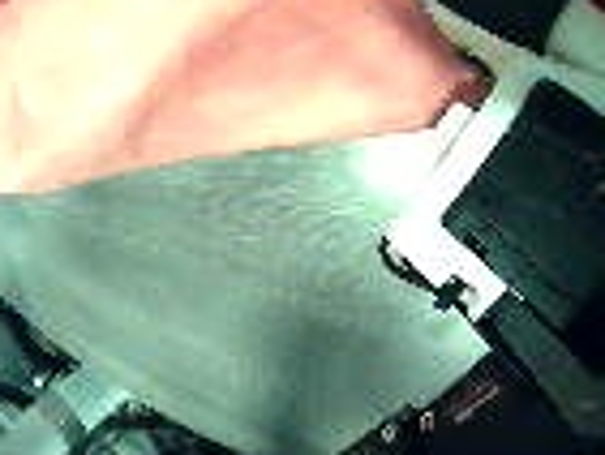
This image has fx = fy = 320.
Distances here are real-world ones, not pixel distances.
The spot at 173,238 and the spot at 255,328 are 2.9 inches apart.
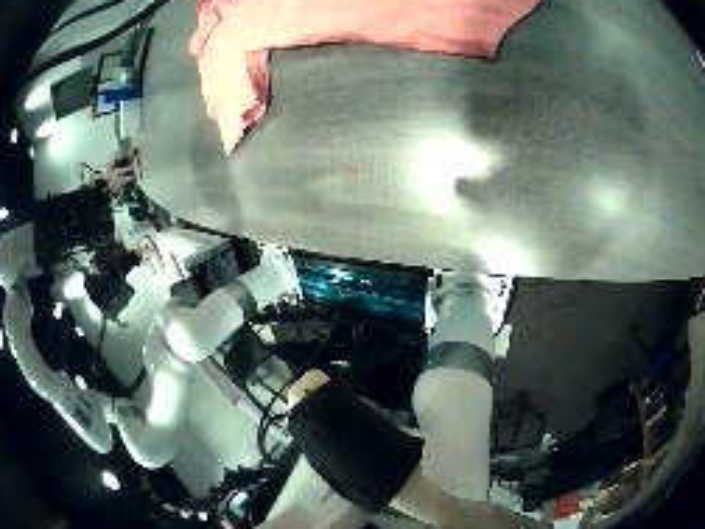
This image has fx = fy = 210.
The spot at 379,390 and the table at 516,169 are 16.2 inches apart.
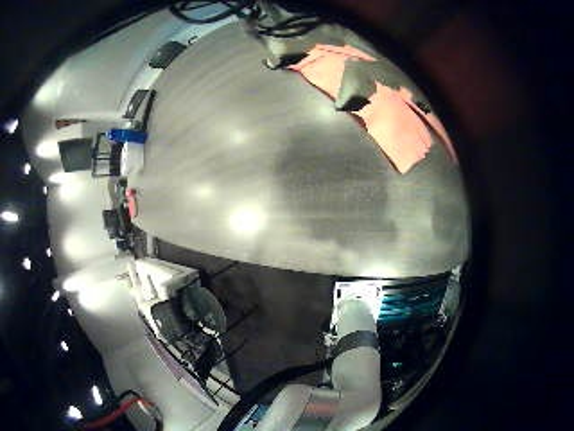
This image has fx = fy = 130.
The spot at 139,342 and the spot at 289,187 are 202.4 inches apart.
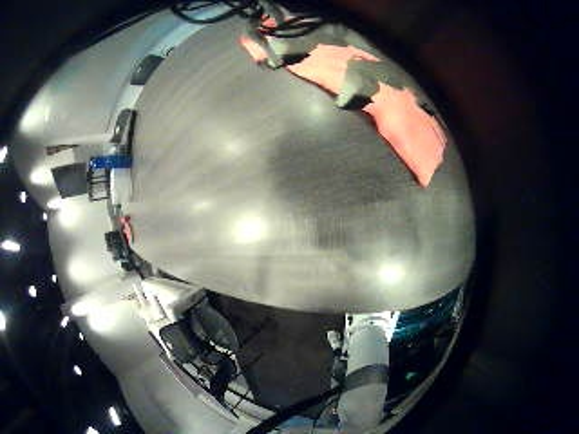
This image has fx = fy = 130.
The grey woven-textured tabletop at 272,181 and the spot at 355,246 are 5.7 inches apart.
